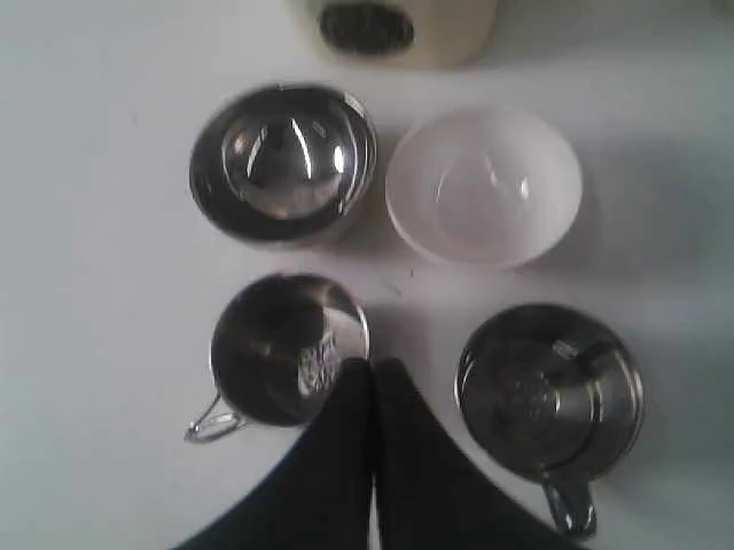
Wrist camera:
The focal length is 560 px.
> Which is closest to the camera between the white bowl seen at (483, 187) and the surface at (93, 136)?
The white bowl seen at (483, 187) is nearer.
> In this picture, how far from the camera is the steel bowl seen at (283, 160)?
That's 14.2 in.
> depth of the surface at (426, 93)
Its depth is about 17.8 in.
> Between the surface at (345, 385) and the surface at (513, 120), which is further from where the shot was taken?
The surface at (513, 120) is further away.
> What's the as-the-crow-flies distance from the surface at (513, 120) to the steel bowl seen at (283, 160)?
Around 5.8 in, point to point.
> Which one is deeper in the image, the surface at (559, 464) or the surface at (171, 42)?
That would be the surface at (171, 42).
